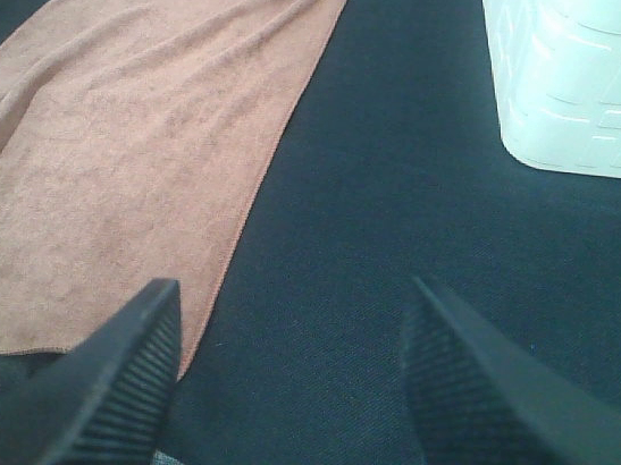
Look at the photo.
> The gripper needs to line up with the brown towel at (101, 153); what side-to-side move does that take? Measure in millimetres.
left: 155
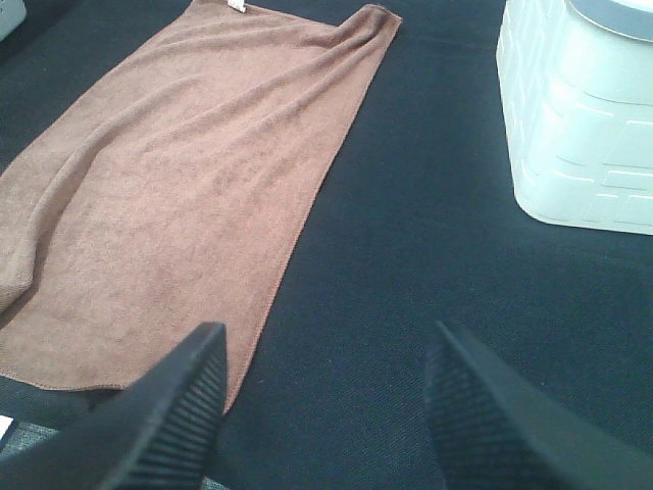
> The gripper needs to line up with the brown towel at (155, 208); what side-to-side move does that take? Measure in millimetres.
left: 155
